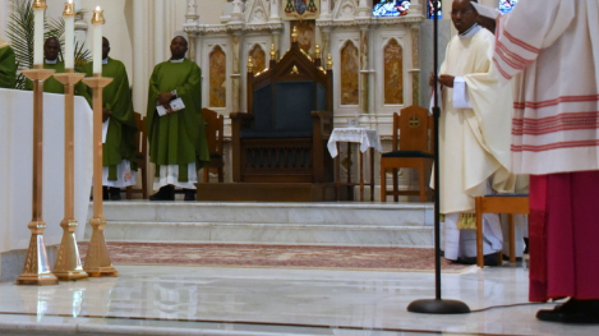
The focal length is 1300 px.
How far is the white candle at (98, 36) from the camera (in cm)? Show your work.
Edge pixels: (97, 5), (97, 75)
Real span ≈ 38.1 cm
Apparent span = 75 − 5 = 70 px
Distance = focal length × real span ÷ apparent span = 1300 × 38.1 ÷ 70 = 707.6 cm
